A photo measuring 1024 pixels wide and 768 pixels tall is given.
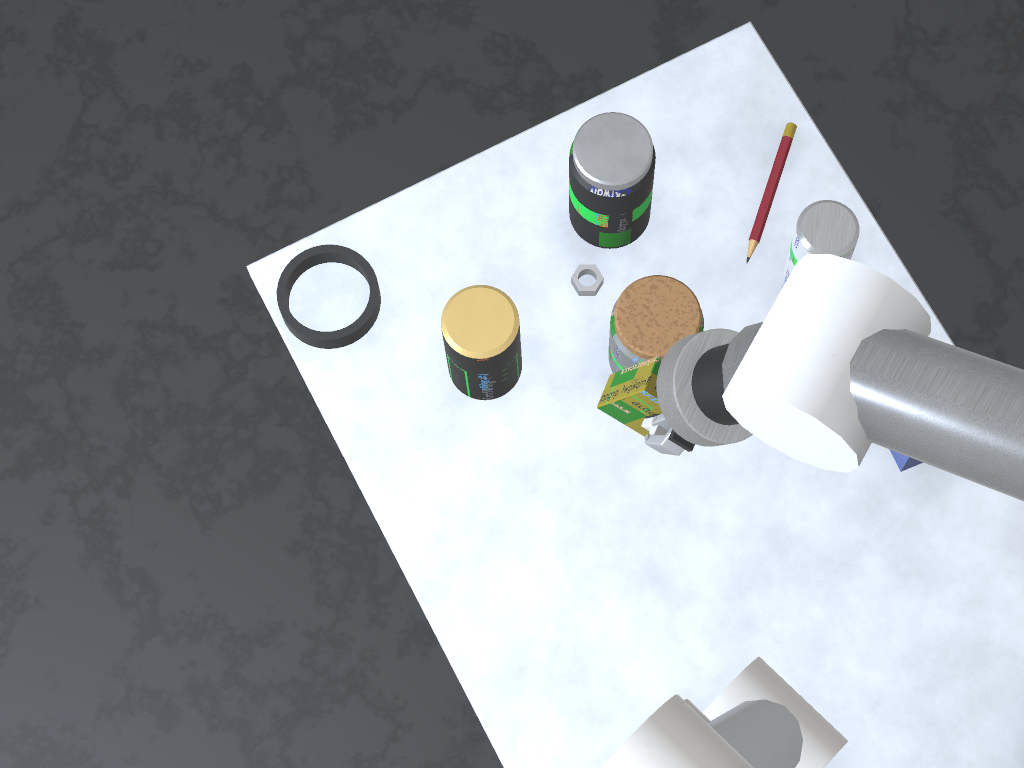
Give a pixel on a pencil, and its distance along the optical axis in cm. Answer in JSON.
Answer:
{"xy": [771, 188], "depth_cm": 184.6}

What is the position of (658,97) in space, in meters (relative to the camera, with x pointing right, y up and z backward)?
(0.137, 0.268, -1.889)

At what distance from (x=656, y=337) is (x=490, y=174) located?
27.0 centimetres

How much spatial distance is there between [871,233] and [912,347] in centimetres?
61.3

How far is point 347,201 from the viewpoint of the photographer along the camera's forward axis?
2853 mm

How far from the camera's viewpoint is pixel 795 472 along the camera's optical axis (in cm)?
177.1

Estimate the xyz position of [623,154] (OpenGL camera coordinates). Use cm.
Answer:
(9.5, 19.5, -171.5)

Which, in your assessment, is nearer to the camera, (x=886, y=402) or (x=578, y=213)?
(x=886, y=402)

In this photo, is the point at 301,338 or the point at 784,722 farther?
the point at 301,338

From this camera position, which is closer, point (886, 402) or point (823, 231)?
point (886, 402)

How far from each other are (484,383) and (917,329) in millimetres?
549

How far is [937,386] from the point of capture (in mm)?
1220

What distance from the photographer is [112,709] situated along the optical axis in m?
2.635

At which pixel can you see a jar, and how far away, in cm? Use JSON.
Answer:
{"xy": [611, 180], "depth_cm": 170.8}

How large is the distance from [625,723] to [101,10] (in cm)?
165.9

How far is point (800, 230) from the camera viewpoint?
1700 mm

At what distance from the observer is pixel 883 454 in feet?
5.821

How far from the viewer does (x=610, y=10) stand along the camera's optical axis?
115.66 inches

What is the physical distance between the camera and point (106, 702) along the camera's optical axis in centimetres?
263.8
